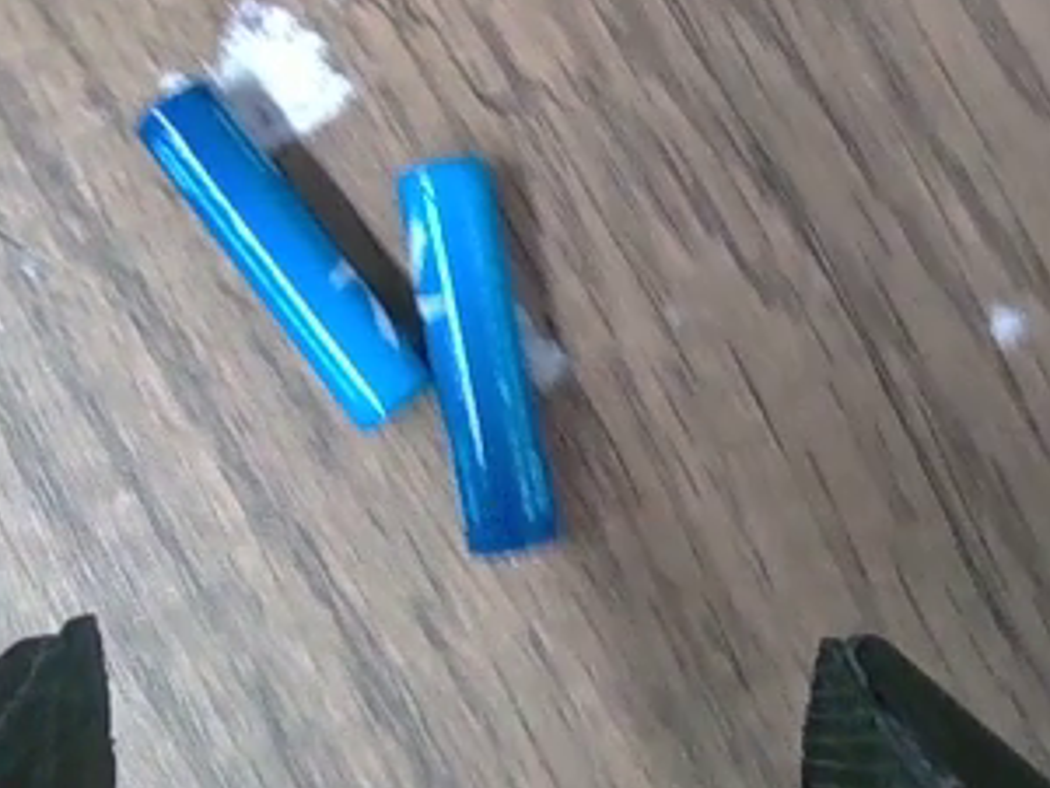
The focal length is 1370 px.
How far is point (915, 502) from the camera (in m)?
0.152
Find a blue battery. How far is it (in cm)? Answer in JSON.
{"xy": [236, 190], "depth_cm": 14.9}
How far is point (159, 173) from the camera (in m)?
0.160
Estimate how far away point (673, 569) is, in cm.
15.3
